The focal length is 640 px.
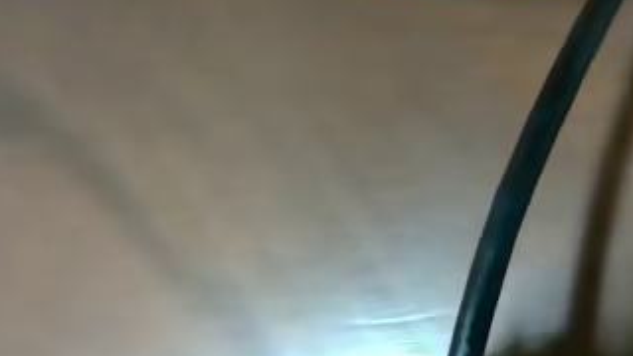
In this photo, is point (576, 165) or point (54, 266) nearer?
point (576, 165)

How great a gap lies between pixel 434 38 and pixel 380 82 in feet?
0.04

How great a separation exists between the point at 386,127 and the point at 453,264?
2.8 centimetres

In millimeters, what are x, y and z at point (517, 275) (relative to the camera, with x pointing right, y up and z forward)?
(33, -16, 102)

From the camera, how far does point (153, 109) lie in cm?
14.4

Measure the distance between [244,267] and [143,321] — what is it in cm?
2.6

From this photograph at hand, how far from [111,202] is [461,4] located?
8.4 centimetres

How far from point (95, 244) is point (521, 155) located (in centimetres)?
9.4

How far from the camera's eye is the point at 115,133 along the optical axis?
148 millimetres

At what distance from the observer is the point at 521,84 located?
0.11 metres

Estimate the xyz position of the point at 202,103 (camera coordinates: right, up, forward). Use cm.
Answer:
(-2.2, 1.5, 13.9)

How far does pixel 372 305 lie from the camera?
114 mm

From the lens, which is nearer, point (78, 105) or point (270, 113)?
point (270, 113)

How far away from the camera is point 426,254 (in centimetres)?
11.1

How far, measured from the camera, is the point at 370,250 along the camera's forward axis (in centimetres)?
11.6

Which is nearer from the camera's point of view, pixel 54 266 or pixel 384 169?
pixel 384 169

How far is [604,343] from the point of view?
0.309 ft

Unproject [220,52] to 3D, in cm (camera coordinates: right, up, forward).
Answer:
(-1.9, 2.6, 13.9)

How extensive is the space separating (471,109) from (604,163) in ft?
0.08

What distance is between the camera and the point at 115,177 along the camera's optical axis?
0.15 m

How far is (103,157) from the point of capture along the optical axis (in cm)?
14.9

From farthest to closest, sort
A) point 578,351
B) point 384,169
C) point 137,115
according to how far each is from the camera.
1. point 137,115
2. point 384,169
3. point 578,351

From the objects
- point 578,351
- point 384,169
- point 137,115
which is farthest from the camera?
point 137,115
